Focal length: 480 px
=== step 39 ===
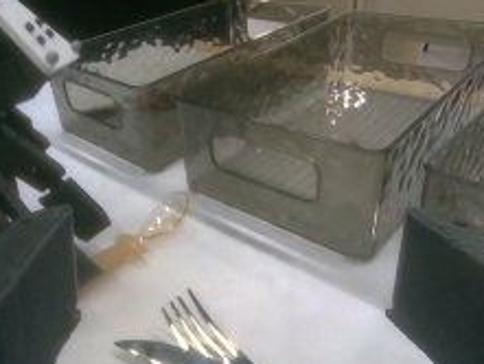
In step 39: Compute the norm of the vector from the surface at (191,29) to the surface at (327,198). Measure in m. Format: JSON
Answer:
{"result_m": 0.360}
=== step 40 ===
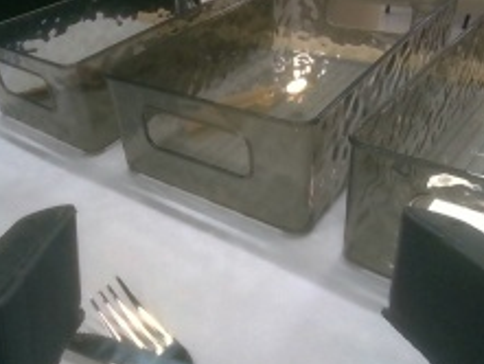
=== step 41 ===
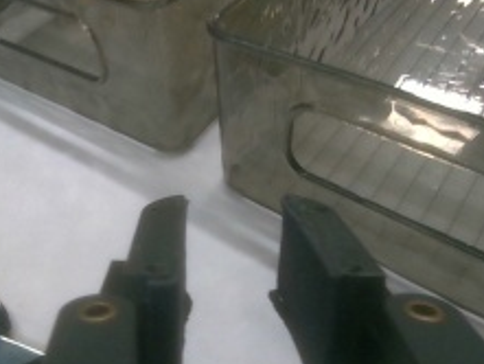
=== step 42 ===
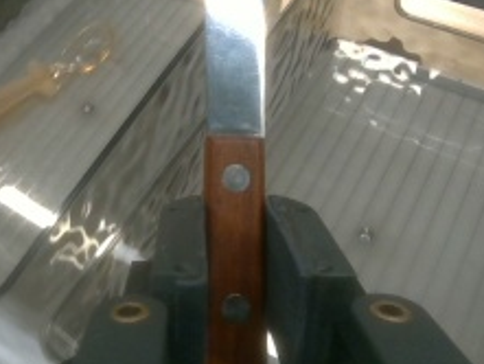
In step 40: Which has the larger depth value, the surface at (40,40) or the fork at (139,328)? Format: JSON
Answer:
{"result": "surface at (40,40)"}
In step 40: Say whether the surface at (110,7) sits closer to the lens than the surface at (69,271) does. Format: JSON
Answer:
{"result": false}
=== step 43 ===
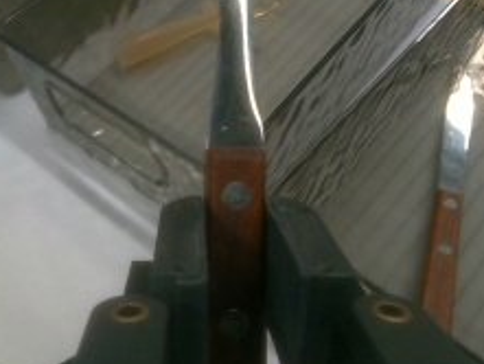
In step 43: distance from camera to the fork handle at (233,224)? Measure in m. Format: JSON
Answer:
{"result_m": 0.088}
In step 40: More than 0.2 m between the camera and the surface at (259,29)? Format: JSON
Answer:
{"result": true}
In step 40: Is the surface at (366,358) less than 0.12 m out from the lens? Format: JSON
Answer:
{"result": false}
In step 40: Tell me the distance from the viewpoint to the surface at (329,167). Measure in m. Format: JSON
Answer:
{"result_m": 0.280}
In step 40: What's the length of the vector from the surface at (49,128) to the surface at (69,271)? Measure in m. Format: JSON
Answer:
{"result_m": 0.338}
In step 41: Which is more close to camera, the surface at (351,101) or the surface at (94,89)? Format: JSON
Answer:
{"result": "surface at (351,101)"}
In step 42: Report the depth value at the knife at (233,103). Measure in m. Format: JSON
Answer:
{"result_m": 0.094}
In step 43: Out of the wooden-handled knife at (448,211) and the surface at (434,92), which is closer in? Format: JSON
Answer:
{"result": "wooden-handled knife at (448,211)"}
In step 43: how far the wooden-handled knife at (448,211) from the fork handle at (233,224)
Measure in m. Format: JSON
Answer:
{"result_m": 0.202}
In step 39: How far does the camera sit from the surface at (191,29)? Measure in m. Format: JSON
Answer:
{"result_m": 0.568}
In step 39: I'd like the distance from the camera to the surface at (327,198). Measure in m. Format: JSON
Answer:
{"result_m": 0.283}
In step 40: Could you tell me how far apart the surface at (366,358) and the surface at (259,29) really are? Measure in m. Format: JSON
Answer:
{"result_m": 0.329}
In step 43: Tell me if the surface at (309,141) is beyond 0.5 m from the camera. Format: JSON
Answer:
{"result": false}
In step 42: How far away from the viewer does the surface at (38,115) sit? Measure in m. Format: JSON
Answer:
{"result_m": 0.287}
